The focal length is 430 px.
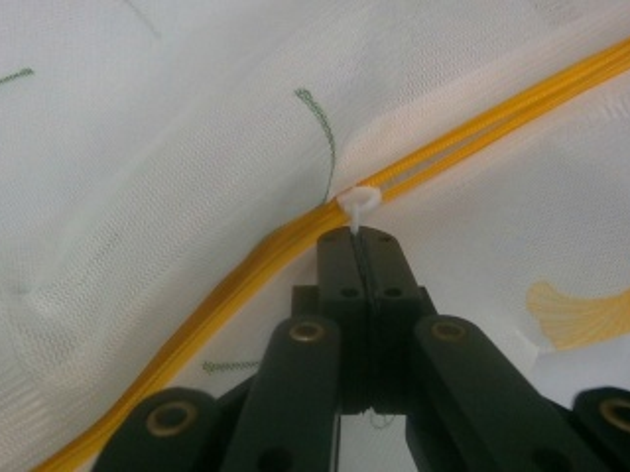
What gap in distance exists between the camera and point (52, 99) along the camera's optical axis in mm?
122

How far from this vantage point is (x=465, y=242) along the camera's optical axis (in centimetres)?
13.1

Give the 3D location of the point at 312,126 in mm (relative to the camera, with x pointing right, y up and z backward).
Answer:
(-1, 25, -98)

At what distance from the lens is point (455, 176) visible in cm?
12.7

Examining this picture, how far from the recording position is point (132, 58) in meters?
0.136

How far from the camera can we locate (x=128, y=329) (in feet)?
0.287

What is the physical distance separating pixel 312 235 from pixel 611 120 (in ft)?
0.354

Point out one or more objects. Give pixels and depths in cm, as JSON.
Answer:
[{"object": "zipper", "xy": [497, 122], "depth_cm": 12.0}]

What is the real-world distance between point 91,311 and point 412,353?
0.062 metres

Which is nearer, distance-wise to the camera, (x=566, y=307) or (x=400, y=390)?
(x=400, y=390)

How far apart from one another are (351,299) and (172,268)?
0.038m

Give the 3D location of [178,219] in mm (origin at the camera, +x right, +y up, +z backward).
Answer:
(-29, 4, -91)

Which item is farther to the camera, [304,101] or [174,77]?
[174,77]

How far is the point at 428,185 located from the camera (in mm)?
125

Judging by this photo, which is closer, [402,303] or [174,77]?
[402,303]

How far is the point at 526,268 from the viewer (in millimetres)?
137

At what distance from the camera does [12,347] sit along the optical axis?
3.13 inches
